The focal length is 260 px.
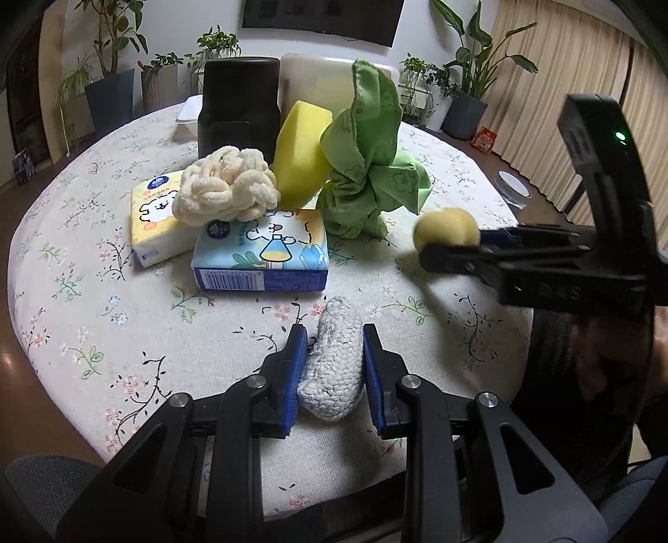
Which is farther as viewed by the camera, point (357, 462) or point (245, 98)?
point (245, 98)

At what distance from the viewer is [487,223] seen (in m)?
0.253

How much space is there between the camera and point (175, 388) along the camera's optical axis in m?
0.096

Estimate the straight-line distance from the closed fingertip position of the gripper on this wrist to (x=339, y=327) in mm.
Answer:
27

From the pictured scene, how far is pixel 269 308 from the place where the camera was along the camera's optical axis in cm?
13.8

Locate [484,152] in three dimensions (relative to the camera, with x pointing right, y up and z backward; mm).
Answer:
(1639, 1231, -2222)

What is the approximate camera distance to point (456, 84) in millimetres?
1857

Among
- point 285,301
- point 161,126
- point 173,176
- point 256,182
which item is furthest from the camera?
point 161,126

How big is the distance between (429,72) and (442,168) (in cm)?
236.3

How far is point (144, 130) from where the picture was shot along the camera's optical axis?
29.2cm

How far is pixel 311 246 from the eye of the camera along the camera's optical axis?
138 millimetres

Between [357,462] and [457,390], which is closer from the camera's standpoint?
[357,462]

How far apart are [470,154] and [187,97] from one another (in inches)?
99.57

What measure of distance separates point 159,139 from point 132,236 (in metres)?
0.245

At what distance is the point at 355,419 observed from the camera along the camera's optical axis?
0.333 ft

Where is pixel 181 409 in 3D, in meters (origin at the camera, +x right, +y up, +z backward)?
(-0.045, -0.043, -0.059)

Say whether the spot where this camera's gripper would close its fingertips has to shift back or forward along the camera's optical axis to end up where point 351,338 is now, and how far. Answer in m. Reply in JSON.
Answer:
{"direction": "back", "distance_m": 0.028}

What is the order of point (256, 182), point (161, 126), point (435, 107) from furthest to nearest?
point (435, 107), point (161, 126), point (256, 182)

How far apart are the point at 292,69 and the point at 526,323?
0.940 ft

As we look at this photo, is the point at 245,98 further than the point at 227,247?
Yes

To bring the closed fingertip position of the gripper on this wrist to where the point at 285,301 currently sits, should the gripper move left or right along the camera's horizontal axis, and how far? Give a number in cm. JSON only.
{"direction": "left", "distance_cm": 2.6}

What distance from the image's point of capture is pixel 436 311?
155 millimetres

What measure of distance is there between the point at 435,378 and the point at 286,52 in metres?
2.331

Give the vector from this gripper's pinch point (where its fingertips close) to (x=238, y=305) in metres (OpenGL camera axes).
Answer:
(-0.052, 0.013, -0.005)

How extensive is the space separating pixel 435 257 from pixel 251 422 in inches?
5.31

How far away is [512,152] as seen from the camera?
2149mm

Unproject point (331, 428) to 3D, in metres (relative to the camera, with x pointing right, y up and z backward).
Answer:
(0.000, -0.071, -0.098)
